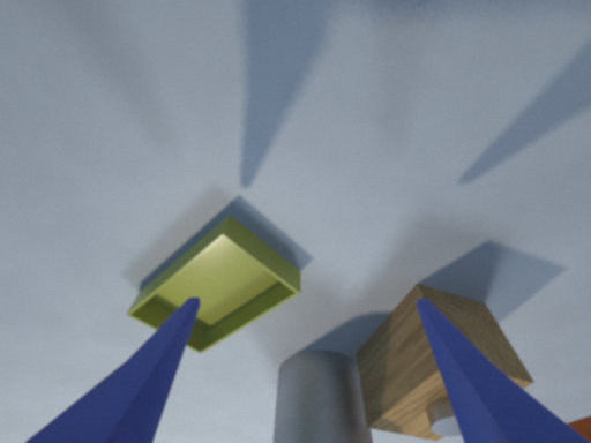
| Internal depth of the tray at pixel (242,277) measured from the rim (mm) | 17 millimetres |
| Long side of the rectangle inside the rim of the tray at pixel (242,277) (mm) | 99 millimetres |
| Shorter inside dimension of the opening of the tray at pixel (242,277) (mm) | 59 millimetres |
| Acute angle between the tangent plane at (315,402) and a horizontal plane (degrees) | 89 deg |
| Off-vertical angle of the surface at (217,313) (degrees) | 90 deg |
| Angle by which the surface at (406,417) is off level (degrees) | 0 deg |
